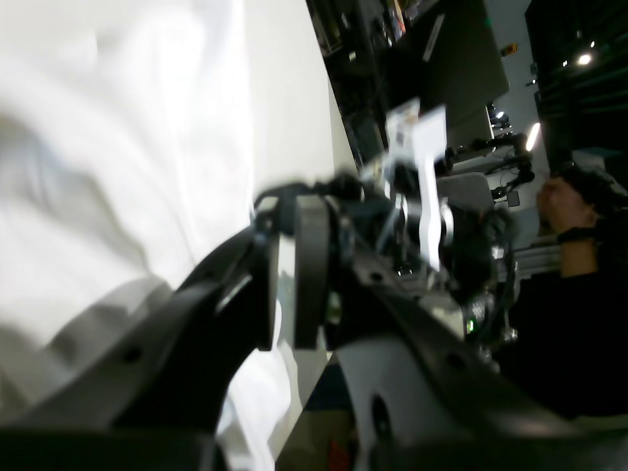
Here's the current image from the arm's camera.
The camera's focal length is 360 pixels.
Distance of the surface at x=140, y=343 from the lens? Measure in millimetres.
63

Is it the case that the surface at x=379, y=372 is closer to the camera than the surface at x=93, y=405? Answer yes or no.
no

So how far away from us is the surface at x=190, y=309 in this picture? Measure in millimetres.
72

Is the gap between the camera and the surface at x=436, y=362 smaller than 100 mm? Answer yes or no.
yes

